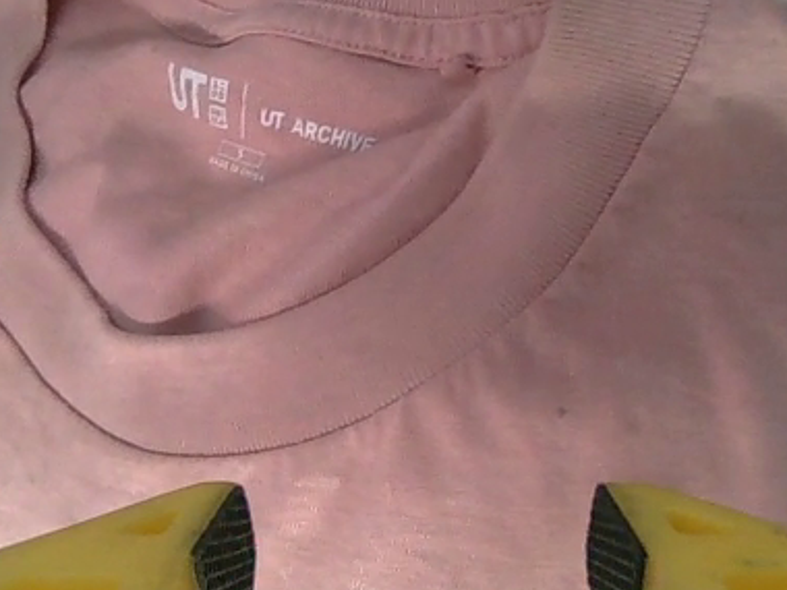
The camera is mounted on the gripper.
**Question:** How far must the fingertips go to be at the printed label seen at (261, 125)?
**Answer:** about 117 mm

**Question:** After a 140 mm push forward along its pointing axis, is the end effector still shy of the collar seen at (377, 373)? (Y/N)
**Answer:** N

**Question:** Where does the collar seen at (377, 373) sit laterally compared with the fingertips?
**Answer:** 8 mm left

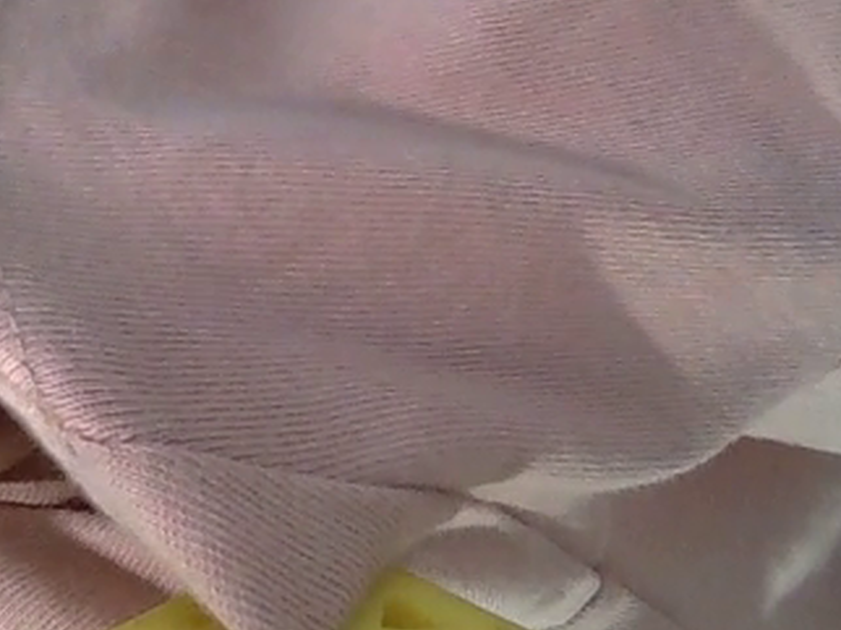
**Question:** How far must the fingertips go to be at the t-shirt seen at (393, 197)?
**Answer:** about 39 mm

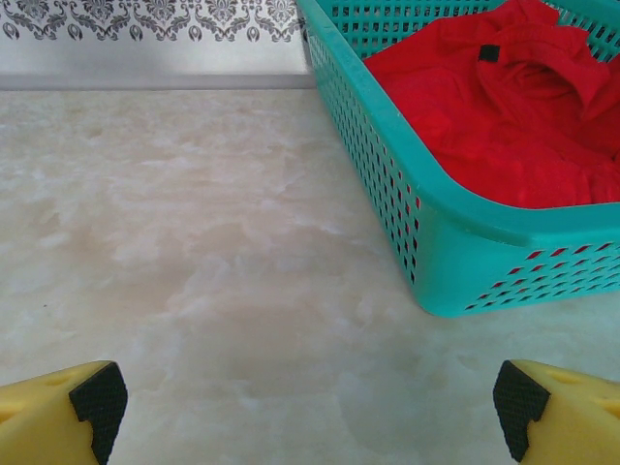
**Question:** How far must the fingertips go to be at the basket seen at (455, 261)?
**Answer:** about 87 mm

